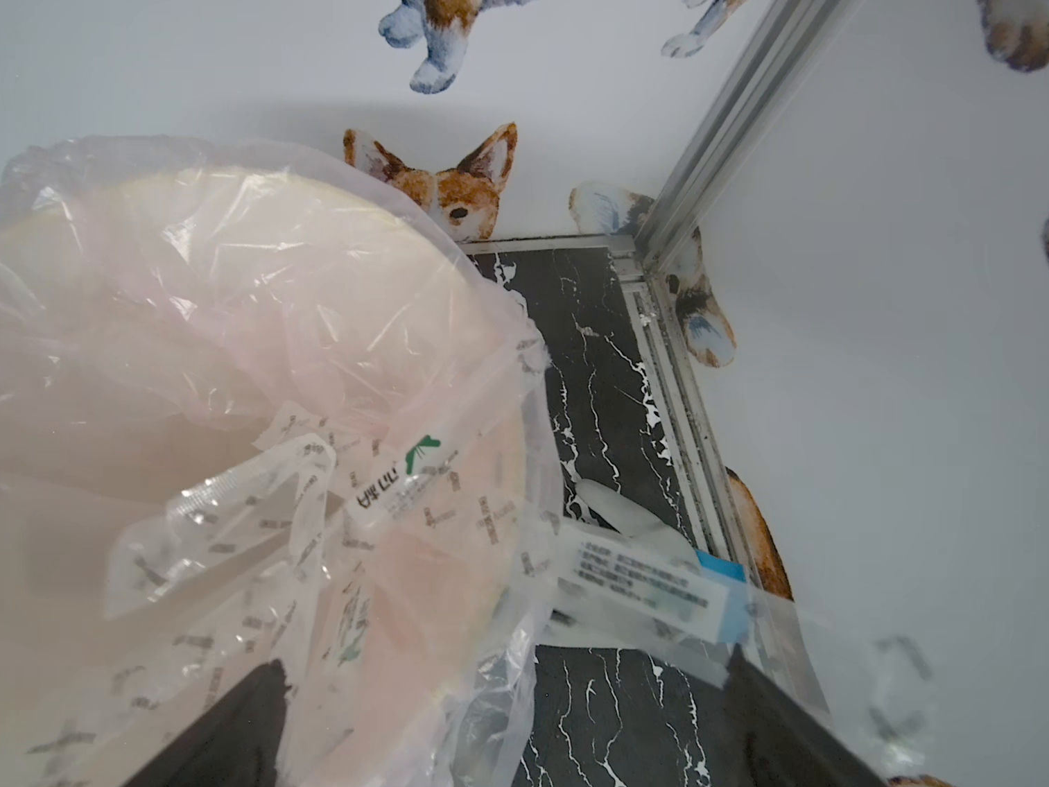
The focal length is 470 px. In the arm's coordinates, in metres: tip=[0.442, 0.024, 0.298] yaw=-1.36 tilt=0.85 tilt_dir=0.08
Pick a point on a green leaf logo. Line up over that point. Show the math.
Green leaf logo: pixel (423, 452)
Where the gripper would land: (487, 668)
Error right in the image ≈ -0.022 m
Error up in the image ≈ 0.060 m
Image right, in the arm's axes = (cos(yaw), sin(yaw)) = (cos(-1.36), sin(-1.36)) = (0.209, -0.978)
Image up, in the arm's axes = (-sin(yaw), cos(yaw)) = (0.978, 0.209)
Move = error right × image right + error up × image up = -0.022 × (0.209, -0.978) + 0.060 × (0.978, 0.209) = (0.054, 0.034) m
New position = tip + move = (0.442, 0.024) + (0.054, 0.034) = (0.496, 0.058) m
Distance to move = √(0.054² + 0.034²) = 0.064 m
Lined up to begin with (within 0.02 m)? 0.064 ≥ 0.02, so no
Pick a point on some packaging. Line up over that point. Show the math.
Packaging: pixel (392, 497)
Where the gripper would land: (487, 668)
Error right in the image ≈ -0.031 m
Error up in the image ≈ 0.047 m
Image right, in the arm's axes = (cos(yaw), sin(yaw)) = (cos(-1.36), sin(-1.36)) = (0.209, -0.978)
Image up, in the arm's axes = (-sin(yaw), cos(yaw)) = (0.978, 0.209)
Move = error right × image right + error up × image up = -0.031 × (0.209, -0.978) + 0.047 × (0.978, 0.209) = (0.039, 0.040) m
New position = tip + move = (0.442, 0.024) + (0.039, 0.040) = (0.481, 0.064) m
Distance to move = √(0.039² + 0.040²) = 0.056 m
Lined up to begin with (within 0.02 m)? 0.056 ≥ 0.02, so no
